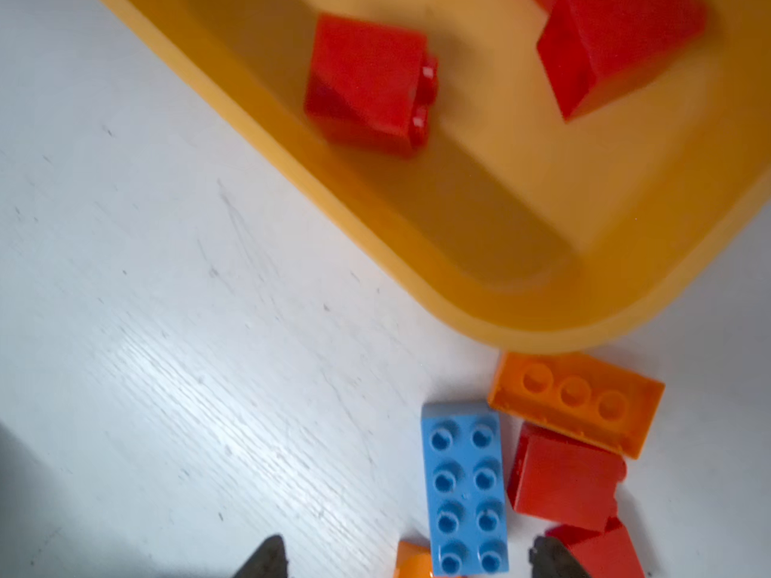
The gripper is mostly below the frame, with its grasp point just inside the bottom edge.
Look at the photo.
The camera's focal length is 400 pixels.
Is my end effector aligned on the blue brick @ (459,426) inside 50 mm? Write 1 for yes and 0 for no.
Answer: 1
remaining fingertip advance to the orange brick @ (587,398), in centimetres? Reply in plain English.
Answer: Along the tool axis, the orange brick @ (587,398) sits beyond the tool tip by 7.3 cm.
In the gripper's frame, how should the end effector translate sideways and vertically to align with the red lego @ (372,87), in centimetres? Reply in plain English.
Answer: To line the gripper up with the red lego @ (372,87) in its own frame, it should move 0.9 cm to the left and 9.4 cm up.
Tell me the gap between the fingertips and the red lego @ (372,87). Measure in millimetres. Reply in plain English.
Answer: Distance from the claw tips to the red lego @ (372,87) is estimated at 135 mm.
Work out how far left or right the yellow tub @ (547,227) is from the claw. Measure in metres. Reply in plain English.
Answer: Measured left/right from the fingertips, the yellow tub @ (547,227) sits 0.062 m to the right.
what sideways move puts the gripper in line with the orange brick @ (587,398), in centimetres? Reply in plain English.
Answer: Centering the tool tip on the orange brick @ (587,398) calls for a sideways translation of 7.7 cm to the right.
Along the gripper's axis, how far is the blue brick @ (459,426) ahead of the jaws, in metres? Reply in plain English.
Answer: Along where the gripper points, the separation between its tips and the blue brick @ (459,426) is 0.066 m.
